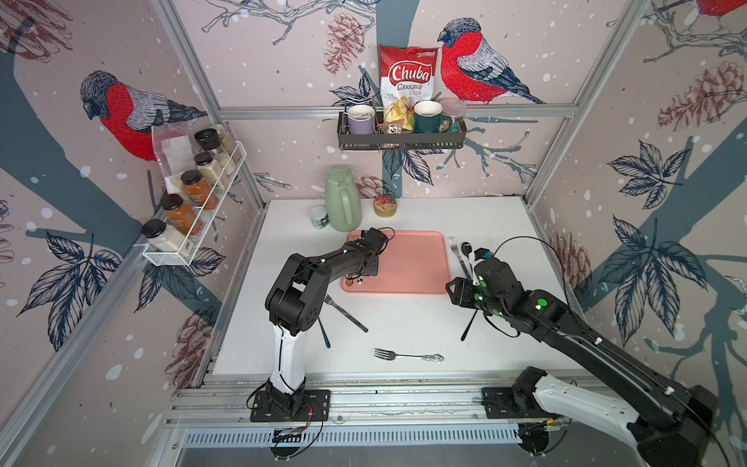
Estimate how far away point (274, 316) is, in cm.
55.1
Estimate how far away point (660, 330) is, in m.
0.70
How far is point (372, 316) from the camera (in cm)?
91.0
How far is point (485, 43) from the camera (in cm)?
83.1
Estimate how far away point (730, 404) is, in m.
0.56
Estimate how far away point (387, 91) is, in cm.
82.0
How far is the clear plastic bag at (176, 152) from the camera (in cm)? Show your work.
Opposite edges: (173, 122), (180, 181)
Physical size ≈ 14.7 cm
Size in pixels = √((180 - 173)² + (181 - 122)²) = 59 px
Focal length ≈ 280 px
Distance = focal length × physical size / size in pixels = 280 × 14.7 / 59 = 69.8 cm
